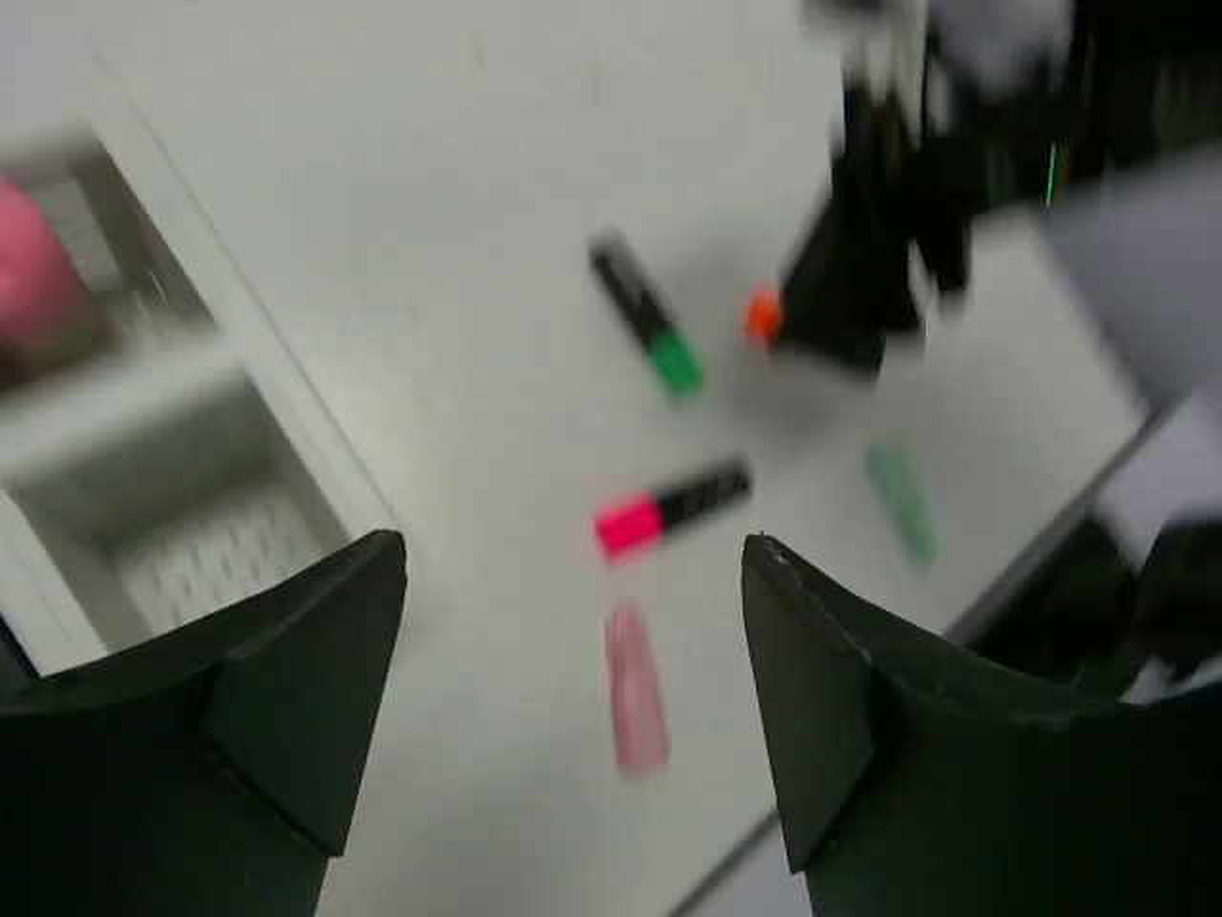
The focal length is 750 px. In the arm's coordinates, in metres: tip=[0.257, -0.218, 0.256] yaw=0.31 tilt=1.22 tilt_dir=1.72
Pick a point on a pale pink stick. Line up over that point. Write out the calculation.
Pale pink stick: pixel (638, 717)
Spot straight below the gripper: (385, 634)
Offset right in the image ~ 0.131 m
Offset up in the image ~ -0.039 m
Image right, in the arm's axes = (cos(yaw), sin(yaw)) = (cos(0.31), sin(0.31)) = (0.952, 0.305)
Image up, in the arm's axes = (-sin(yaw), cos(yaw)) = (-0.305, 0.952)
Move = offset right * image right + offset up * image up = 0.131 * (0.952, 0.305) + (-0.039) * (-0.305, 0.952) = (0.137, 0.003) m
Target = tip + move = (0.257, -0.218) + (0.137, 0.003) = (0.394, -0.215) m
Length of the move = sqrt(0.137**2 + 0.003**2) = 0.137 m
Lined up already (within 0.02 m)? 0.137 >= 0.02, so no
